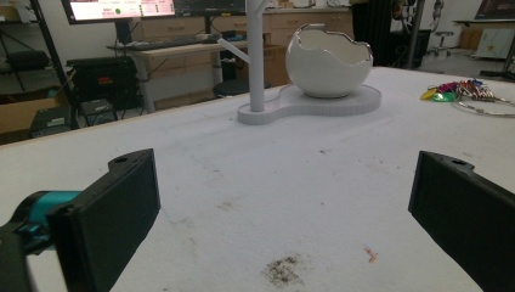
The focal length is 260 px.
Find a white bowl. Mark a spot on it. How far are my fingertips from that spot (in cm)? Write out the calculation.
Where the fingertips would meet: pixel (280, 163), depth ≈ 11.4 cm
White bowl: pixel (329, 60), depth ≈ 37.0 cm
Forward = object depth - fingertip depth = 37.0 - 11.4 = 25.6 cm
Right of the fingertips ≈ 9.2 cm
Down from the fingertips ≈ -12.8 cm
Distance = sqrt(forward^2 + right^2 + down^2) = sqrt(25.6^2 + 9.2^2 + (-12.8)^2) = 30.1 cm
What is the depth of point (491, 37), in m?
3.514
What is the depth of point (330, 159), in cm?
27.2
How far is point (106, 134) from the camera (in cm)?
36.0
